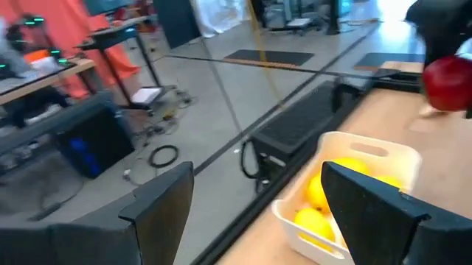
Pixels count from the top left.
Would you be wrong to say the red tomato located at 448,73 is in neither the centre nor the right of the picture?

Yes.

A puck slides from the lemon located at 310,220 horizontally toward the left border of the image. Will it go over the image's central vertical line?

Yes.

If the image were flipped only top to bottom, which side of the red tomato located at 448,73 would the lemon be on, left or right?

Left.

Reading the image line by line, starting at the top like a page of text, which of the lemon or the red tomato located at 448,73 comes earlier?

The red tomato.

